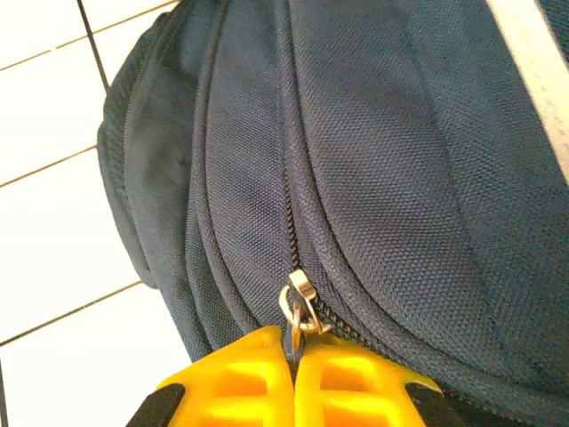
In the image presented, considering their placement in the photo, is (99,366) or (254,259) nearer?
(254,259)

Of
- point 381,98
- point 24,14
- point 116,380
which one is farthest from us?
point 24,14

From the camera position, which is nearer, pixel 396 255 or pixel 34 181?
pixel 396 255

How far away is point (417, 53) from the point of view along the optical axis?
91mm

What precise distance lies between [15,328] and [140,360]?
7.7 cm

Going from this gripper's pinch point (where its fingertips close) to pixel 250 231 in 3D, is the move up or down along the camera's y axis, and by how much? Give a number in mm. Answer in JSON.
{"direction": "up", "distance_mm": 30}

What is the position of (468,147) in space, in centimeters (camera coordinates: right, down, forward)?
(4.2, -1.6, 8.0)

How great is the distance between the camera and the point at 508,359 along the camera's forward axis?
0.215ft

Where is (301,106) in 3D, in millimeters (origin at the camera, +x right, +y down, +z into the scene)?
(5, -29, 91)

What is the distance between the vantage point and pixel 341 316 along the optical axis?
0.255 ft

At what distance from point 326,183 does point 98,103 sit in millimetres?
223

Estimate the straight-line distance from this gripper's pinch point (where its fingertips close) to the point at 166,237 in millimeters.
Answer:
63

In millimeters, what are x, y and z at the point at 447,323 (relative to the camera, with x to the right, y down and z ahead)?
(32, 21, 69)

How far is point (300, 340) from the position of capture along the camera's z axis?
0.258ft

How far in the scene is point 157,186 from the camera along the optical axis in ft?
0.441

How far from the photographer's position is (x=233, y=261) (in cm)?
9.9

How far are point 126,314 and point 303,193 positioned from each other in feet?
0.500

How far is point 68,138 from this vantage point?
235 mm

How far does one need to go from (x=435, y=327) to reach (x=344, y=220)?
0.094 ft

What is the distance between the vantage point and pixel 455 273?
0.072m

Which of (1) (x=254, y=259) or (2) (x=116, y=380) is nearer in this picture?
(1) (x=254, y=259)

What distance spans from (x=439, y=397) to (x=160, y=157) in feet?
0.399

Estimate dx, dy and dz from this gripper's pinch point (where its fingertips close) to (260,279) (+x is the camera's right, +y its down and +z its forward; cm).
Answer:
(-0.8, -1.8, 0.0)

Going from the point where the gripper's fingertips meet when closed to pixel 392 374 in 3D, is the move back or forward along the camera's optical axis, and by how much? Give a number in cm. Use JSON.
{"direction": "back", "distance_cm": 2.8}

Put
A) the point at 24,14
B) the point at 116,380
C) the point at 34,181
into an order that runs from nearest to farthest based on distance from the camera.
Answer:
the point at 116,380 < the point at 34,181 < the point at 24,14

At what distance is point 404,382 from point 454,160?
0.162ft

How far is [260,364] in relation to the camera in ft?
0.231
